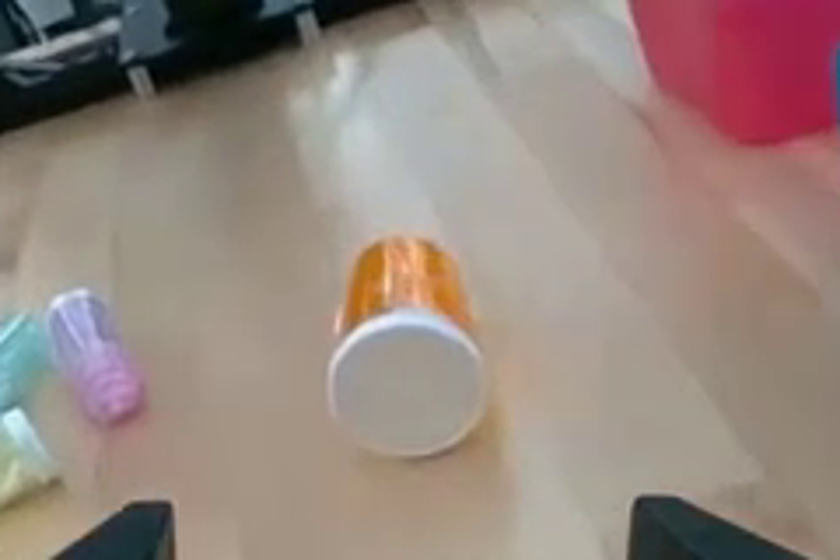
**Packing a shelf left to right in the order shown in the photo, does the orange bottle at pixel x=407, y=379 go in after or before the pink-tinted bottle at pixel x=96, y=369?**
after

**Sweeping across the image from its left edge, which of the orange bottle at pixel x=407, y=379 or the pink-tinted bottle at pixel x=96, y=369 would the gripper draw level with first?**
the pink-tinted bottle

